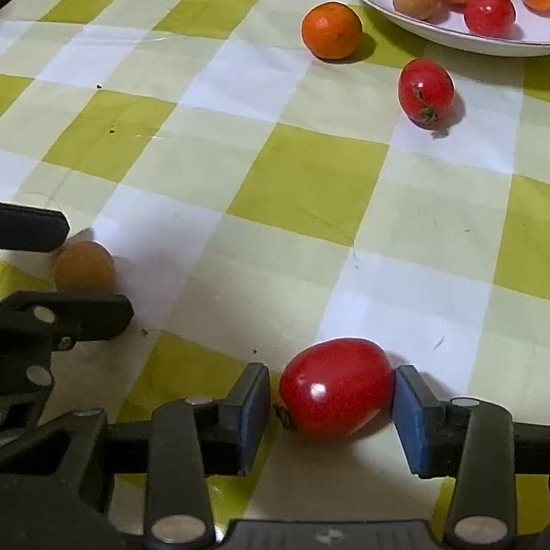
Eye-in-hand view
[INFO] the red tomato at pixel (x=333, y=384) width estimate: 0.031 m
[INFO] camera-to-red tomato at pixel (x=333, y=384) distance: 0.133 m
